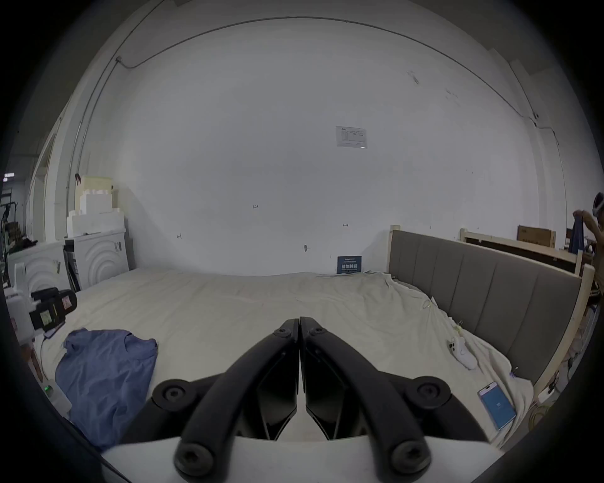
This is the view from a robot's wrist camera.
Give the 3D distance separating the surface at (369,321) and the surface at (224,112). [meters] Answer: 1.588 m
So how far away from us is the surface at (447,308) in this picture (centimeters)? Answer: 51.9 cm
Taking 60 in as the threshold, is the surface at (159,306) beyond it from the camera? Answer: no
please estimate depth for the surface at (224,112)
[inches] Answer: 41.0 in
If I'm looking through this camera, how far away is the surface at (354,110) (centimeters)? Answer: 106.2 cm
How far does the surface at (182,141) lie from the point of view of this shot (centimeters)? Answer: 106.3 cm
